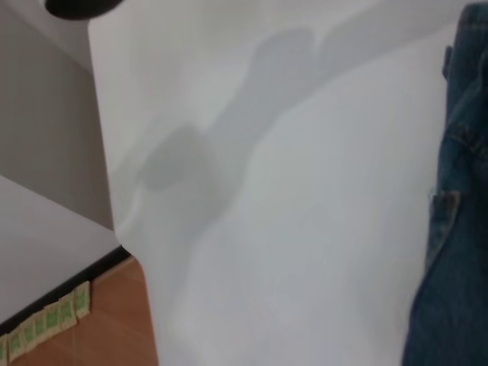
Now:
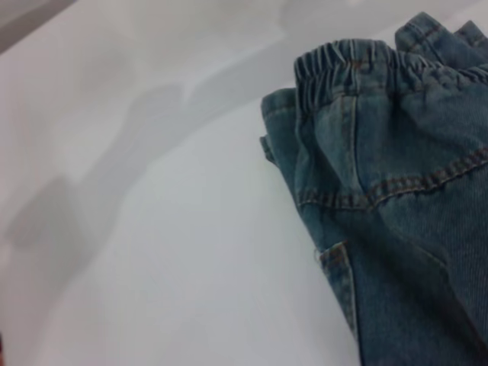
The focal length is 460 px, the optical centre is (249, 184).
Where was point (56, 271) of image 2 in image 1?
[193, 217]
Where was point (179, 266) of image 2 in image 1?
[323, 226]
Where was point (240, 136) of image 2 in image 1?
[393, 84]
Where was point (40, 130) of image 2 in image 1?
[167, 69]
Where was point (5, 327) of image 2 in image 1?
[145, 267]
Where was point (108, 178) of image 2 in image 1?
[241, 124]
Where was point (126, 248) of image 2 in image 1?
[264, 201]
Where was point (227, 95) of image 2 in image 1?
[376, 34]
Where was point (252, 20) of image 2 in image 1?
out of view
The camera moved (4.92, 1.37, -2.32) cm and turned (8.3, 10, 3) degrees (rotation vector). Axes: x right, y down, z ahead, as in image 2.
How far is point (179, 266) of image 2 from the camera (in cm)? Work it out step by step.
Same point in image 1: (323, 226)
Lens distortion: small
Without the rotation = (323, 226) rotated by (-8.3, -10, -3) degrees = (247, 292)
Shift in x = 247 - 179 = 68 px
Pixels from centre = 247 - 249 = -2 px
Depth = (focal length * move right - pixels from centre * move ahead) / shift = (460 * 4.92 - (-2) * (-2.32)) / 68 = (2263.2 - 4.64) / 68 = 2258.56 / 68 = 33.2 cm
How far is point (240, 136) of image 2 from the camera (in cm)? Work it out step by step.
Same point in image 1: (393, 84)
Lens distortion: small
Without the rotation = (393, 84) rotated by (-8.3, -10, -3) degrees = (303, 150)
Shift in x = 303 - 240 = 63 px
Pixels from centre = 303 - 249 = 54 px
Depth = (focal length * move right - pixels from centre * move ahead) / shift = (460 * 4.92 - 54 * (-2.32)) / 63 = (2263.2 - (-125.28)) / 63 = 2388.48 / 63 = 37.9 cm
